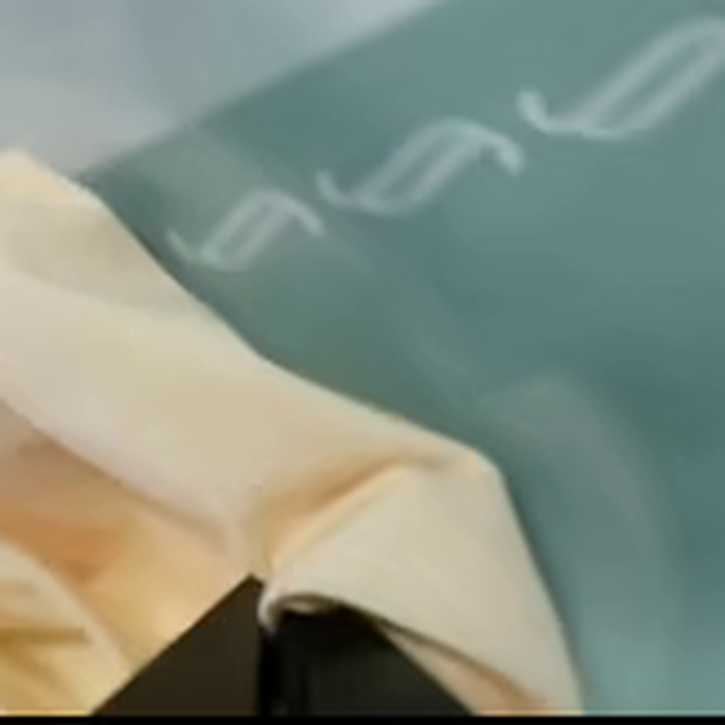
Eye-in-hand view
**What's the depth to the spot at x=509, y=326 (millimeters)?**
161 millimeters.

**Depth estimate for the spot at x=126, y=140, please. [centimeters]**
18.8 centimeters.

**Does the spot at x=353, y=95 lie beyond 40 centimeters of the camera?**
No.

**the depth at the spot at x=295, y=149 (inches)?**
6.7 inches.

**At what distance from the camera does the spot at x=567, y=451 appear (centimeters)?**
16.4 centimeters.

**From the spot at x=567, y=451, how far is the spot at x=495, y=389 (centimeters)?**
1.5 centimeters.

